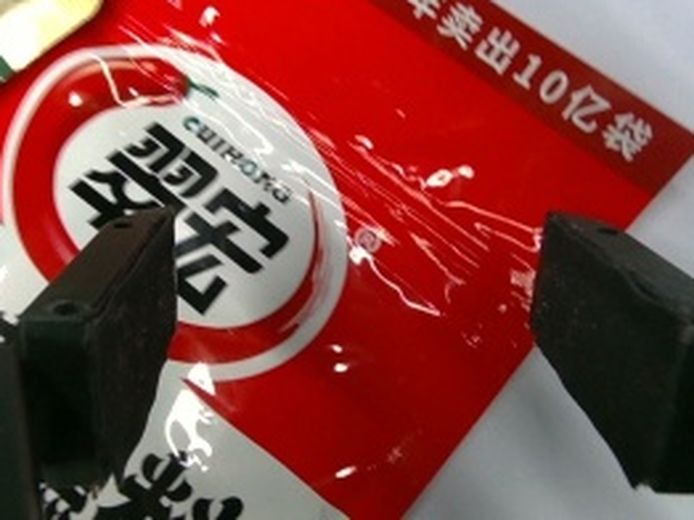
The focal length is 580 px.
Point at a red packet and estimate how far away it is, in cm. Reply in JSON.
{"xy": [297, 91], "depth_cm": 12.7}
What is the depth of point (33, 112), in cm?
13.4
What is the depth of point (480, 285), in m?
0.12
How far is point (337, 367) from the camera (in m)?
0.12
